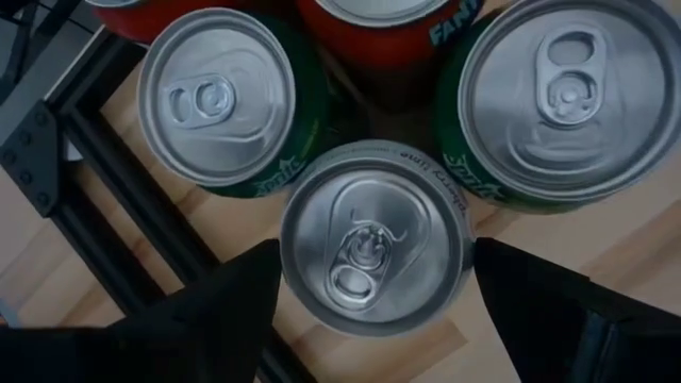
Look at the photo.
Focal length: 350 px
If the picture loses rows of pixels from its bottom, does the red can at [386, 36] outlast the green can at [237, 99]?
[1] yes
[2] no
[1]
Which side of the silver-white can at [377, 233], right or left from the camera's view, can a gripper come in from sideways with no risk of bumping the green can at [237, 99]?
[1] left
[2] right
[2]
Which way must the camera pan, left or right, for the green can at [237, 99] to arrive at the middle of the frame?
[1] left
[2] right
[1]
